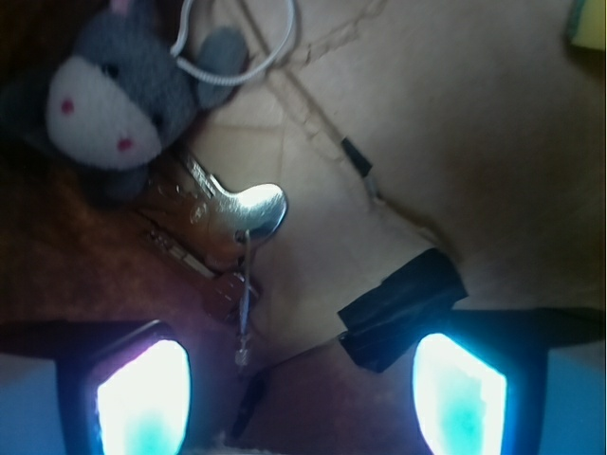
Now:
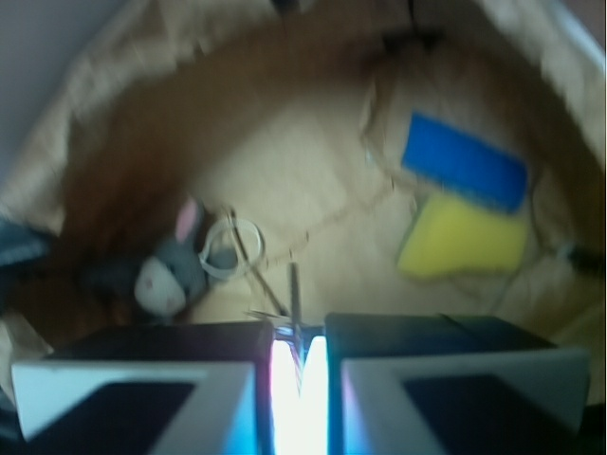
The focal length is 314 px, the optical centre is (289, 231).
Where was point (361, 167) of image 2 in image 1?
out of view
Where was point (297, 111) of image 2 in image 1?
out of view
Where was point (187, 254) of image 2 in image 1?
[140, 39]
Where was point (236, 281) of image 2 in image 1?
[251, 91]
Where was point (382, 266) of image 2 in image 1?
[539, 41]
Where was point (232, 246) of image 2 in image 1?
[235, 26]
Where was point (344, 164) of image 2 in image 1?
out of view
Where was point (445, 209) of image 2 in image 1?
out of view
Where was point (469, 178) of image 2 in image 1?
out of view
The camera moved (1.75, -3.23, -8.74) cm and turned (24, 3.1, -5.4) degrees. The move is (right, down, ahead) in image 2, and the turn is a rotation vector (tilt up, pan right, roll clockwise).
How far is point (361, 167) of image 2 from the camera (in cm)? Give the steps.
In image 1: out of view, so can't triangulate
Depth by eye ~ 19.5 cm
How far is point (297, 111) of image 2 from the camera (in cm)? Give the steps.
In image 1: out of view, so can't triangulate
Depth by eye ~ 19.8 cm
